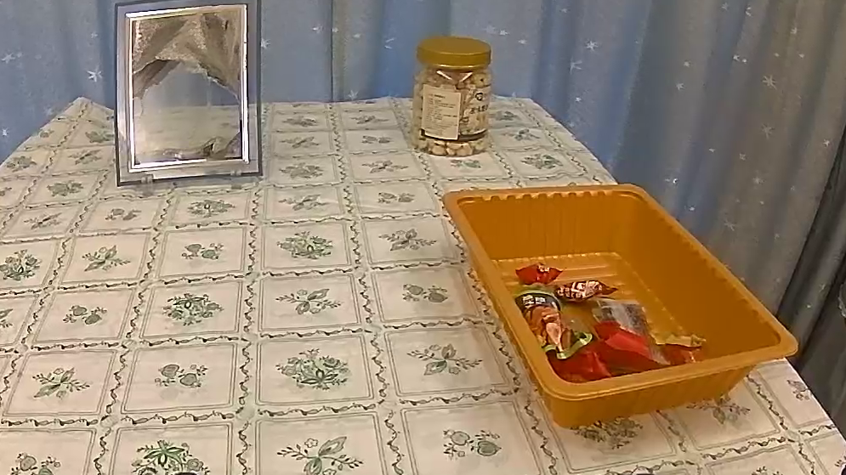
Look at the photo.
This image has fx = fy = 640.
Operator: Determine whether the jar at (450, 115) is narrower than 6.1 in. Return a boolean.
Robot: true
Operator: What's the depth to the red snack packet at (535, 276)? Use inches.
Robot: 21.9 in
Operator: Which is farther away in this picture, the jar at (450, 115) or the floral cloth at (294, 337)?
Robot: the jar
